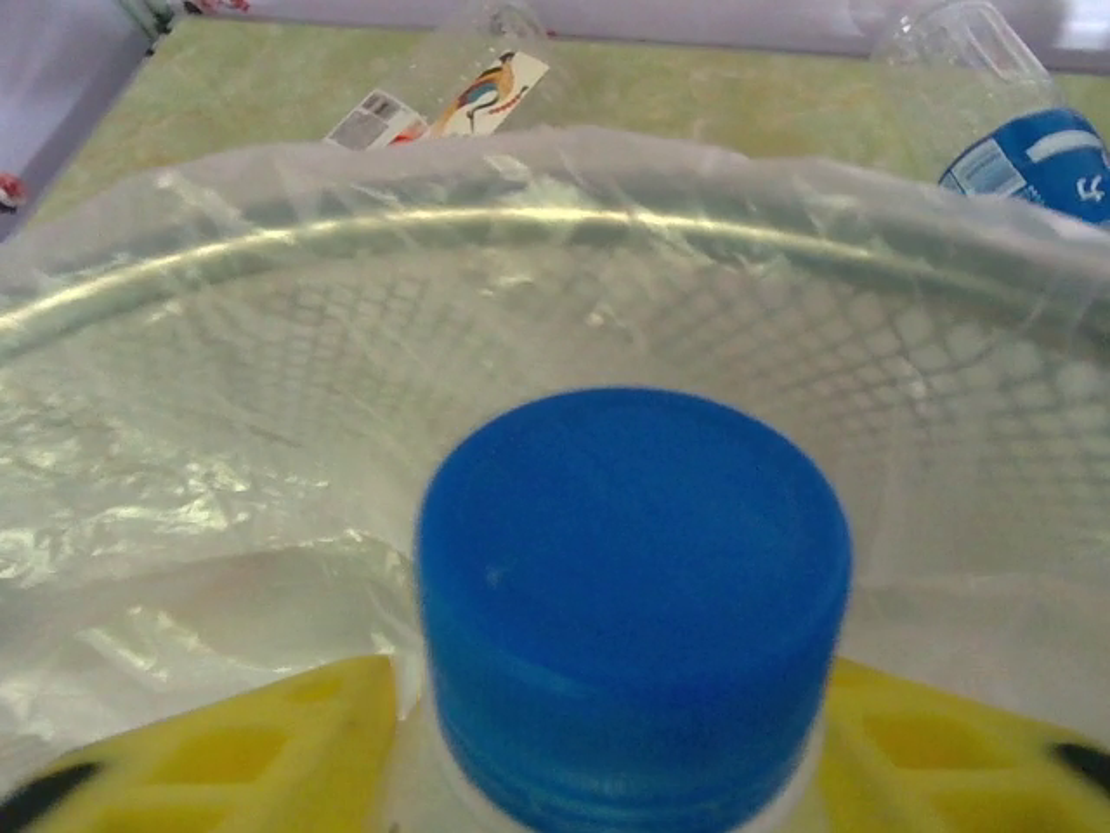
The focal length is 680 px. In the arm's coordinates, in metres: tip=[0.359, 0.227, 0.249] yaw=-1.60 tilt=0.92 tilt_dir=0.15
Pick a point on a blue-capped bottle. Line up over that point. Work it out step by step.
Blue-capped bottle: at (633, 599)
Going straight down, the gripper lands at: (572, 682)
Gap right in the image ≈ 0.015 m
Gap up in the image ≈ 0.002 m
Image right, in the arm's axes = (cos(yaw), sin(yaw)) = (cos(-1.60), sin(-1.60)) = (-0.029, -1.000)
Image up, in the arm's axes = (-sin(yaw), cos(yaw)) = (1.000, -0.029)
Move = gap right × image right + gap up × image up = 0.015 × (-0.029, -1.000) + 0.002 × (1.000, -0.029) = (0.002, -0.015) m
Target = tip + move = (0.359, 0.227) + (0.002, -0.015) = (0.361, 0.212) m
Length of the move = √(0.002² + (-0.015)²) = 0.015 m
Lined up to begin with (within 0.02 m)? 0.015 < 0.02, so yes
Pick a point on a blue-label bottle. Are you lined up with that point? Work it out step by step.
Blue-label bottle: at (1041, 157)
Going straight down, the gripper lands at: (572, 682)
Gap right in the image ≈ 0.181 m
Gap up in the image ≈ 0.224 m
Image right, in the arm's axes = (cos(yaw), sin(yaw)) = (cos(-1.60), sin(-1.60)) = (-0.029, -1.000)
Image up, in the arm's axes = (-sin(yaw), cos(yaw)) = (1.000, -0.029)
Move = gap right × image right + gap up × image up = 0.181 × (-0.029, -1.000) + 0.224 × (1.000, -0.029) = (0.219, -0.187) m
Target = tip + move = (0.359, 0.227) + (0.219, -0.187) = (0.578, 0.040) m
Length of the move = √(0.219² + (-0.187)²) = 0.288 m
Lined up (within 0.02 m)? 0.288 ≥ 0.02, so no
